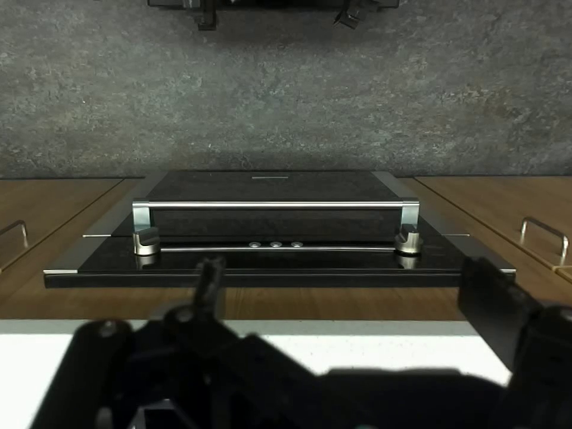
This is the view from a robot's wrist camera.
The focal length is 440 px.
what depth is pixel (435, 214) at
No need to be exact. Approximately 78 centimeters.
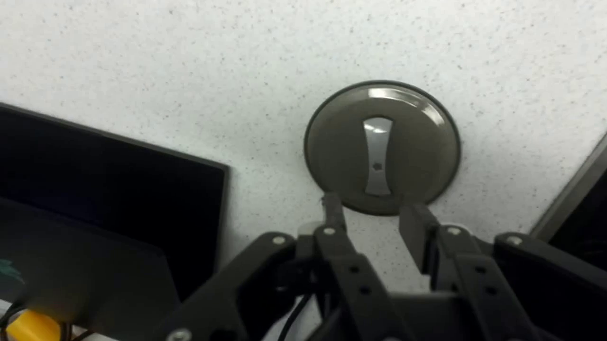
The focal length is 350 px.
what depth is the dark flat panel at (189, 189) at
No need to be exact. Approximately 30 centimeters.
